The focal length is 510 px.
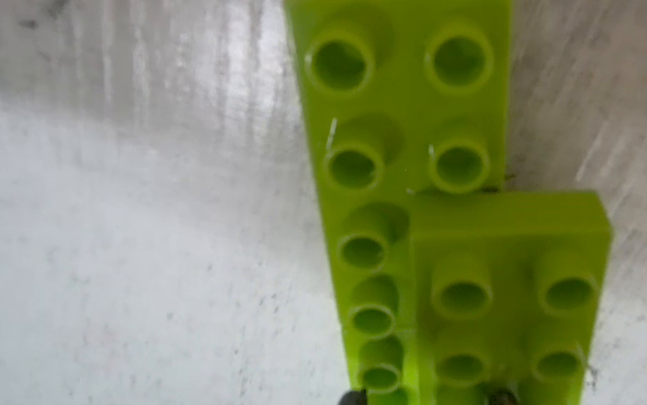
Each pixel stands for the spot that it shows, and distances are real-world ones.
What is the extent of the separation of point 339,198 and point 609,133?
0.051 m

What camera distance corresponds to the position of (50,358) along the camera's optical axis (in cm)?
13.6

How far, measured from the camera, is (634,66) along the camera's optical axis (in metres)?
0.076

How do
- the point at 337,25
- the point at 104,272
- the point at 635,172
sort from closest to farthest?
1. the point at 337,25
2. the point at 635,172
3. the point at 104,272

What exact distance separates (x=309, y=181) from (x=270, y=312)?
0.115ft

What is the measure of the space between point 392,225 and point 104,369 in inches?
3.39

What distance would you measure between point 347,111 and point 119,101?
42mm

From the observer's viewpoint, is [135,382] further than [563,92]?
Yes

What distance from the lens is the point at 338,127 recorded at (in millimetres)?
76

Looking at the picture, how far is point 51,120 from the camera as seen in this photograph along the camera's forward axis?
0.322 feet

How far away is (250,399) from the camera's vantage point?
0.139 meters

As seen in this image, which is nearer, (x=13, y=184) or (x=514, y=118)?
(x=514, y=118)

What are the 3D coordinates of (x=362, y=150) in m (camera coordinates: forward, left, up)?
(0.074, -0.006, 0.007)

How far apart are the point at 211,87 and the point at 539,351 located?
0.069 m

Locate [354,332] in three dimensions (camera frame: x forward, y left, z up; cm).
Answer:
(9.4, -0.7, -2.1)

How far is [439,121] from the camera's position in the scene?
0.073m

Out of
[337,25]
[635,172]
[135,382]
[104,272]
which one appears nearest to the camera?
[337,25]

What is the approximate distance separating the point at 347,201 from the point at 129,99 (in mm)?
41

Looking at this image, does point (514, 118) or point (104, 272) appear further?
point (104, 272)

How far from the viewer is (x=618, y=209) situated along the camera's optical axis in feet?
0.306

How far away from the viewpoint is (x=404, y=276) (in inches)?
3.56

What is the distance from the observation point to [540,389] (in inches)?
3.58

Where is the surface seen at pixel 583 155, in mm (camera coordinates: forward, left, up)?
(87, -49, 8)
